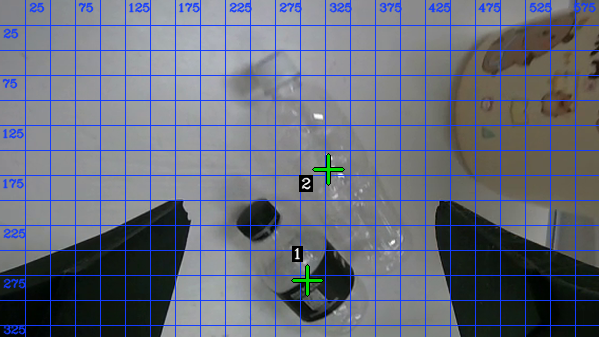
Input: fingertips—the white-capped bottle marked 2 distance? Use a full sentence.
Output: The gap between the jaw tips and the white-capped bottle marked 2 is about 19.1 cm.
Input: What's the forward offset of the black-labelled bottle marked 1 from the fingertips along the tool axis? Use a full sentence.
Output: Looking down the gripper's axis, the fingertips are behind the black-labelled bottle marked 1 by 5.0 cm.
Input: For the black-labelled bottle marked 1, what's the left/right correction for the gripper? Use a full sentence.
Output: Seen from the wrist camera, the black-labelled bottle marked 1 is offset from the fingertips by 0.8 cm left.
